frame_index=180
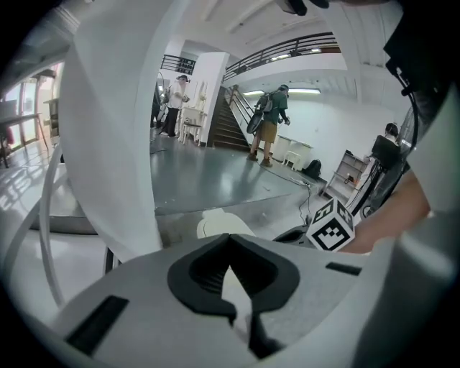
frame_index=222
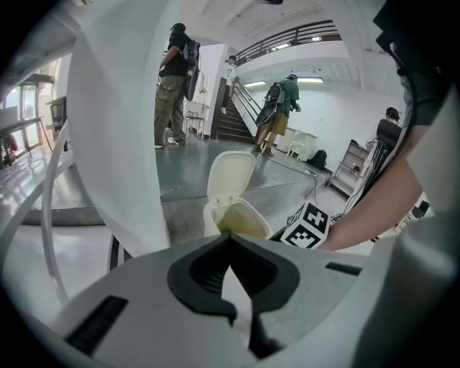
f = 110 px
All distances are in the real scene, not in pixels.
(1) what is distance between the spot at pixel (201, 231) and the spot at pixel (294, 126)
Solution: 4.04 m
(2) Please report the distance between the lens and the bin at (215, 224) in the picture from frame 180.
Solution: 0.45 m
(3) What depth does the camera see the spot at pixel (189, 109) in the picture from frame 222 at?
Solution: 2.06 m
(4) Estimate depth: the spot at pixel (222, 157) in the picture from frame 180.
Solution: 1.83 m
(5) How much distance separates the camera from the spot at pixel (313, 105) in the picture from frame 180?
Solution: 2.44 m
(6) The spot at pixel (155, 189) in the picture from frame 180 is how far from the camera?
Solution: 0.68 m
